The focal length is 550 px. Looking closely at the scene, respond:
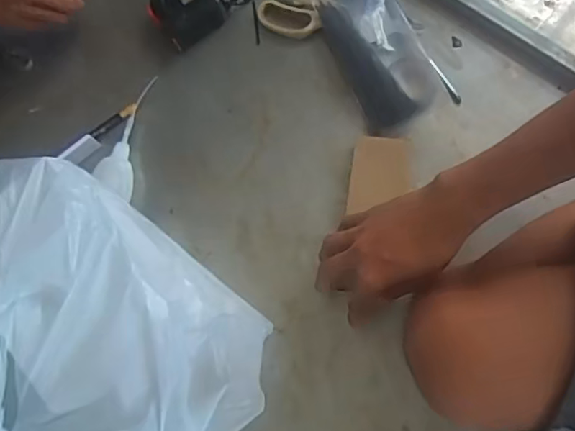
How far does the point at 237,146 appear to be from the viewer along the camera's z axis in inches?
23.55

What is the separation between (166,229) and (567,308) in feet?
1.261

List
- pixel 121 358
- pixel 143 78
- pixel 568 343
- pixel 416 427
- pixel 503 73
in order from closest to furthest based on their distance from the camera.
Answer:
pixel 568 343
pixel 121 358
pixel 416 427
pixel 503 73
pixel 143 78

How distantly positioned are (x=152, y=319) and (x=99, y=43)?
13.59 inches

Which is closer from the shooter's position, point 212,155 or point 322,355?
point 322,355

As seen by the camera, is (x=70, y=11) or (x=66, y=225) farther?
(x=70, y=11)

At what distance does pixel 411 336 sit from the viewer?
0.430 metres

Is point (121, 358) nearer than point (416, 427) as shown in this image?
Yes

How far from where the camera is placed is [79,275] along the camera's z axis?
436mm

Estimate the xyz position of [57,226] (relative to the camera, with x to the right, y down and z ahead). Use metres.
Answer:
(-0.167, 0.004, 0.444)

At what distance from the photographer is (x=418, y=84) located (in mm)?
568

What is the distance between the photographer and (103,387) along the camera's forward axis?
1.413ft

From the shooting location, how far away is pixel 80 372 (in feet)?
1.413

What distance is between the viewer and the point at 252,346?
0.496 m

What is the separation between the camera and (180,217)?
586 mm

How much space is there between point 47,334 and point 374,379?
0.274 metres

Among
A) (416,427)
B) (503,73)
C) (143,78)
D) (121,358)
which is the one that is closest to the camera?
(121,358)

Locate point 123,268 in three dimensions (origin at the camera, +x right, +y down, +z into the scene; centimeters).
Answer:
(-11.8, 3.6, 43.9)

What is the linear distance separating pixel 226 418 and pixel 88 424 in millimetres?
95

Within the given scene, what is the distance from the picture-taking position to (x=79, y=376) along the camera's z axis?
16.95 inches

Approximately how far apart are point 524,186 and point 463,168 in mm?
47

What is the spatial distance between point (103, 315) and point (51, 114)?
0.311 metres

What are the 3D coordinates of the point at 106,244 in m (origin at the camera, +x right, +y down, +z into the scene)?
(-0.132, 0.018, 0.445)
